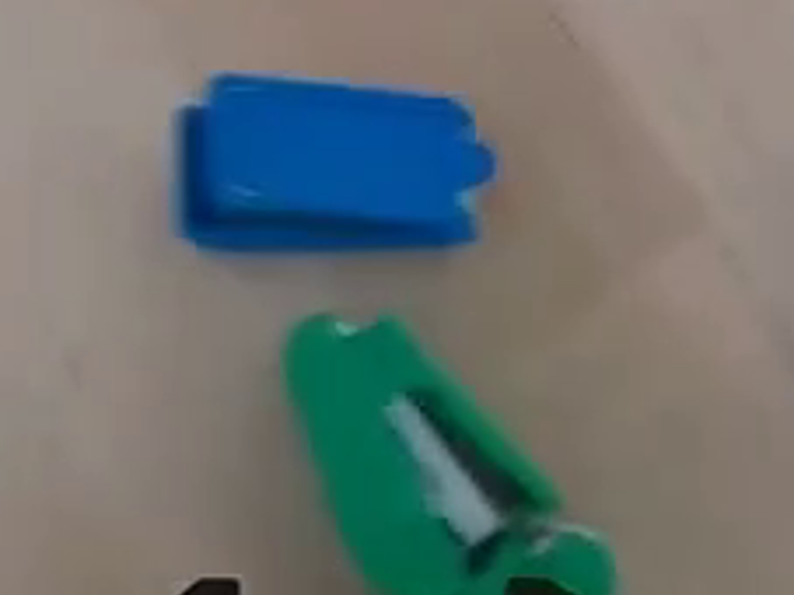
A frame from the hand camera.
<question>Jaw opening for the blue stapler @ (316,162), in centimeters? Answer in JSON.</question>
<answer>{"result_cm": 2.1}</answer>
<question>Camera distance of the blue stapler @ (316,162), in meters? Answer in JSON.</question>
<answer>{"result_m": 0.138}</answer>
